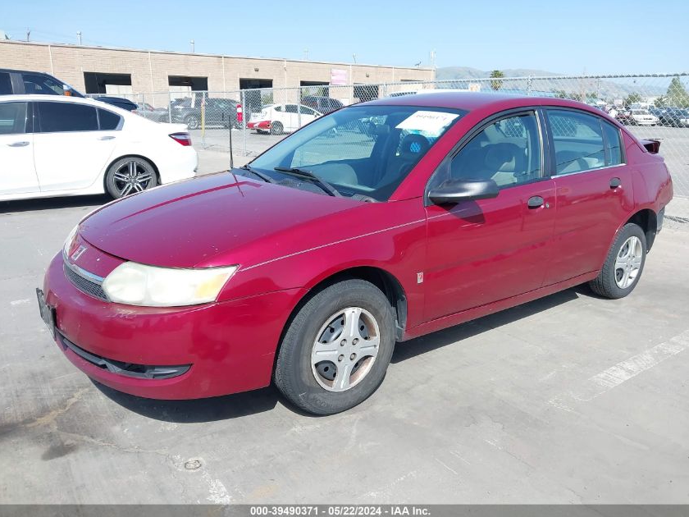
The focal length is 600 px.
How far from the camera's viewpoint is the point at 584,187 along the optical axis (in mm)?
4255

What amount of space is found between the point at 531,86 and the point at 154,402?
905 centimetres

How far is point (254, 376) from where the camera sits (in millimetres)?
2880

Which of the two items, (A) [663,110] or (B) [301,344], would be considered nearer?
(B) [301,344]

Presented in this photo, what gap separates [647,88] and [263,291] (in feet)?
26.0

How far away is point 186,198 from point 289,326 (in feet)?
3.87

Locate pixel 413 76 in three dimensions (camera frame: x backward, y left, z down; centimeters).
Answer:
(-5727, -664, -1741)

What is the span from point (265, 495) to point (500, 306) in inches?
81.6

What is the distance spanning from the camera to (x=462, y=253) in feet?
11.6

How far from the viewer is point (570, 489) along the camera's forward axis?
2646 millimetres

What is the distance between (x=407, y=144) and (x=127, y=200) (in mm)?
1806

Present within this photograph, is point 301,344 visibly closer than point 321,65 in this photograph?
Yes

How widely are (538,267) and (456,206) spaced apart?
0.95 meters

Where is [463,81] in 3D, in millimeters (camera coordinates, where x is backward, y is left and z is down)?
(-10668, -2131, -3156)

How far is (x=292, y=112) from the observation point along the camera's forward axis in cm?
2597

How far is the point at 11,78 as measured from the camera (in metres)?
11.5

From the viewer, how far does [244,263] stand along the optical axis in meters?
2.74

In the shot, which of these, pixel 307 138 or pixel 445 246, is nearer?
pixel 445 246

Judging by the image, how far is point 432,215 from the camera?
3.37 meters

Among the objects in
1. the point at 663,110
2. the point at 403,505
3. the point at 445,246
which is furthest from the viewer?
the point at 663,110

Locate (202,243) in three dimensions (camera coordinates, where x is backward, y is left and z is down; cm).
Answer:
(-287, 68, -7)

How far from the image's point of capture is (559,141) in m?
4.22

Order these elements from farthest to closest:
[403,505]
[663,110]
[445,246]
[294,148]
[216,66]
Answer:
[216,66] > [663,110] > [294,148] > [445,246] > [403,505]
